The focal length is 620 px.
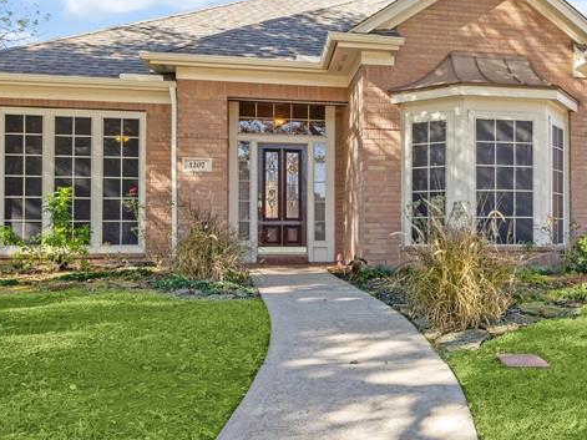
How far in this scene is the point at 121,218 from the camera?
11599 millimetres

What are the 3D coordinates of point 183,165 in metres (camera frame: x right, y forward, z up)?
(-1.73, 10.53, 0.90)

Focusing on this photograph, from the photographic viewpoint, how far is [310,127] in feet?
38.7

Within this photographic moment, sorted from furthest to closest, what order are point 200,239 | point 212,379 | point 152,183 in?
point 152,183 → point 200,239 → point 212,379

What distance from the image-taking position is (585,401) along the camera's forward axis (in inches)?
134

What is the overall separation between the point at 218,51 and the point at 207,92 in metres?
0.71

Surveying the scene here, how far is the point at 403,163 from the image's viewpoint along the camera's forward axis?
962cm

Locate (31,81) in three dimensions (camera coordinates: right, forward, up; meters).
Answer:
(-4.26, 11.10, 2.30)

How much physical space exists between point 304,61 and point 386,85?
1.54 meters

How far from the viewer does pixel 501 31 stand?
9.81 meters

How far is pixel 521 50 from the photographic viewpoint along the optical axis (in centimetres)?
980

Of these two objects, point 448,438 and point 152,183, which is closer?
point 448,438

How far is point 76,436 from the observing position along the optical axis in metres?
3.20

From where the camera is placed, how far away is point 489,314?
18.3ft

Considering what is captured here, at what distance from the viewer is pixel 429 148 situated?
369 inches

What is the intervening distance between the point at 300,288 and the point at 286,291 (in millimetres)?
290

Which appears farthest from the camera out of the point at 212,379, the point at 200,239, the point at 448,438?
the point at 200,239

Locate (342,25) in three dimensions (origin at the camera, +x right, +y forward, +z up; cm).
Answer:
(97, 1168, 368)

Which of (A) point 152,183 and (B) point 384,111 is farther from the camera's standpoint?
(A) point 152,183

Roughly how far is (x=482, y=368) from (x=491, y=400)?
2.41 feet

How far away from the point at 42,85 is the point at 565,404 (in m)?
10.3

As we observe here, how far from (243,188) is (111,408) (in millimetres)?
8146

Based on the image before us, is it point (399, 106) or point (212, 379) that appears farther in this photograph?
point (399, 106)
